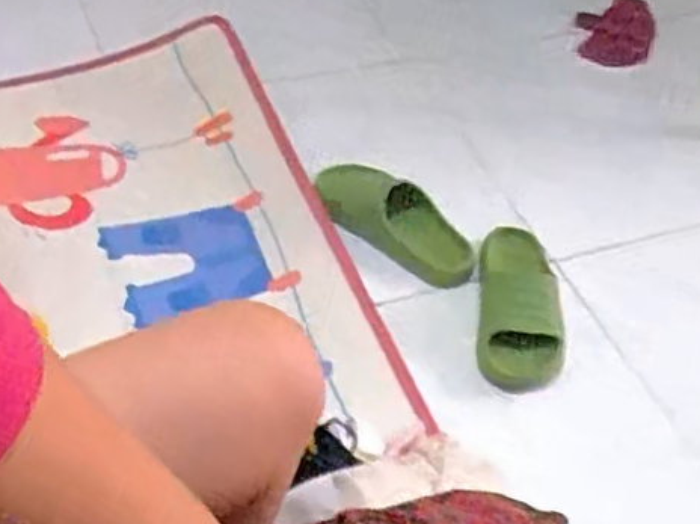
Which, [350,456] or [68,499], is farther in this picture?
[350,456]

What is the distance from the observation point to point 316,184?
4.119 feet

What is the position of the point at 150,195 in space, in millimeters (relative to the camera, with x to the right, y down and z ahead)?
(-281, -93, 1263)

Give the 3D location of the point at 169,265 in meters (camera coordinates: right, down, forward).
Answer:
(-0.236, 0.004, 1.177)

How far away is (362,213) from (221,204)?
19.5cm

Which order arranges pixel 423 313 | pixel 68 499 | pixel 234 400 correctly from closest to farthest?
pixel 68 499 < pixel 234 400 < pixel 423 313

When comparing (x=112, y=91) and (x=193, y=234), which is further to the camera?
(x=112, y=91)

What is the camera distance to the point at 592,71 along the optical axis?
1583 millimetres

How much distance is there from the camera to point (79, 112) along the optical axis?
4.322 ft

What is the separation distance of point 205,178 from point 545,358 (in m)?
0.522

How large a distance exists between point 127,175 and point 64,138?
4.59 inches

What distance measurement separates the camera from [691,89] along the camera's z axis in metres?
1.537

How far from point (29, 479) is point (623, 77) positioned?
4.564 feet

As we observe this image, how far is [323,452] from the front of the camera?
34.32 inches

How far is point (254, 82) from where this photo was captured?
52.29 inches

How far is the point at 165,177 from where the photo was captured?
1271 mm

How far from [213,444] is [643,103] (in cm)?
116.6

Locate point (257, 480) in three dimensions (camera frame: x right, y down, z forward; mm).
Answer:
(-61, 144, 596)

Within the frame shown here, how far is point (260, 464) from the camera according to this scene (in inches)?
23.45

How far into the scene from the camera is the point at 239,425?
602mm

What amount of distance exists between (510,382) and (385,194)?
1.014 ft

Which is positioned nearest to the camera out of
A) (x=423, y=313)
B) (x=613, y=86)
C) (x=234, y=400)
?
(x=234, y=400)

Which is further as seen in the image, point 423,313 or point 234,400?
point 423,313
